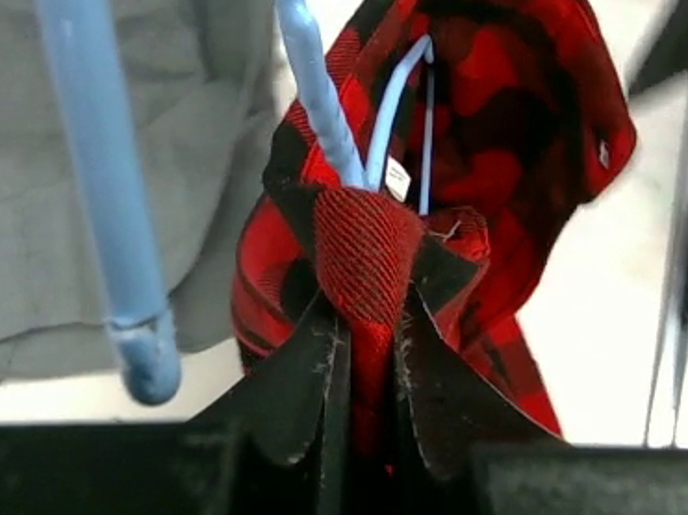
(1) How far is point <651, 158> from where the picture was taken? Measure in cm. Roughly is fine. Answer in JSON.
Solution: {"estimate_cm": 58}
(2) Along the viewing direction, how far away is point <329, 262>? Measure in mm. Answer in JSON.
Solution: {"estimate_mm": 116}
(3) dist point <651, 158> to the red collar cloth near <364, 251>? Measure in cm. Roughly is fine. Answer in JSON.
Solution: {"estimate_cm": 53}
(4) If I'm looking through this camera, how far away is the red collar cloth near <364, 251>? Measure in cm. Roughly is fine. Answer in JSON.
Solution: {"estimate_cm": 11}
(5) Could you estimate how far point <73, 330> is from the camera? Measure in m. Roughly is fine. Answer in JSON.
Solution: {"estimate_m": 0.52}
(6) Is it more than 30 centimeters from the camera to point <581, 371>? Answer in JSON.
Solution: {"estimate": true}
